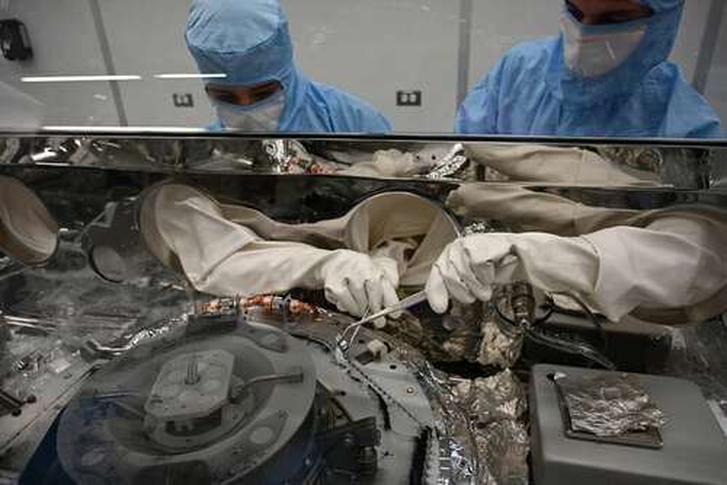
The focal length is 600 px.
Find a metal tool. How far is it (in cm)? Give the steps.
Pixel: (378, 315)
Opposite edges: (338, 341), (425, 292)
Size in pixels = √((425 - 338)² + (341 - 292)²) = 100 px
Physical size ≈ 16.5 cm
Distance = focal length · physical size / size in pixels = 600 · 16.5 / 100 = 99.0 cm
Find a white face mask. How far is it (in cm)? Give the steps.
Pixel: (596, 48)
Opposite edges: (564, 50), (637, 45)
Size in pixels = √((637 - 564)² + (50 - 45)²) = 73 px
Physical size ≈ 14.9 cm
Distance = focal length · physical size / size in pixels = 600 · 14.9 / 73 = 122.5 cm
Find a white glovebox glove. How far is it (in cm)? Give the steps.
Pixel: (263, 261)
Opposite edges: (153, 223), (397, 299)
Size in pixels = √((397 - 153)² + (299 - 223)²) = 256 px
Physical size ≈ 46.0 cm
Distance = focal length · physical size / size in pixels = 600 · 46.0 / 256 = 107.8 cm
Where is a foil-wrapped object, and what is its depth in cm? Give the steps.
Pixel: (609, 405)
Opposite edges: (561, 393), (665, 417)
Size in pixels = √((665 - 561)² + (417 - 393)²) = 107 px
Physical size ≈ 15.1 cm
Distance = focal length · physical size / size in pixels = 600 · 15.1 / 107 = 84.7 cm
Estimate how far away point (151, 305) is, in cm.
122.0
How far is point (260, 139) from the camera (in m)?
0.996
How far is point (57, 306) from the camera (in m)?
1.224
